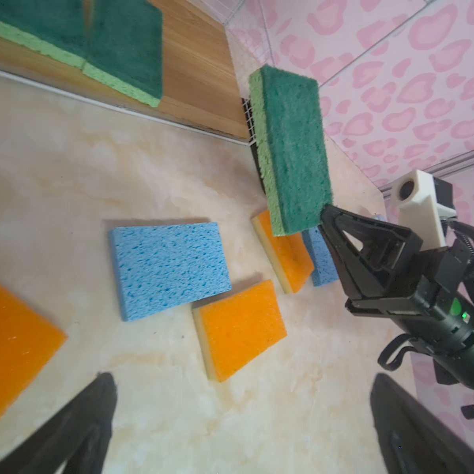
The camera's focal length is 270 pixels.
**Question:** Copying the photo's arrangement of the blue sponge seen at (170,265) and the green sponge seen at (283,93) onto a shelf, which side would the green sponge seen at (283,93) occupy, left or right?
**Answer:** Right.

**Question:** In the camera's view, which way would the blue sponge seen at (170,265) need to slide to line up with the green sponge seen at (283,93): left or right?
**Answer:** Right.

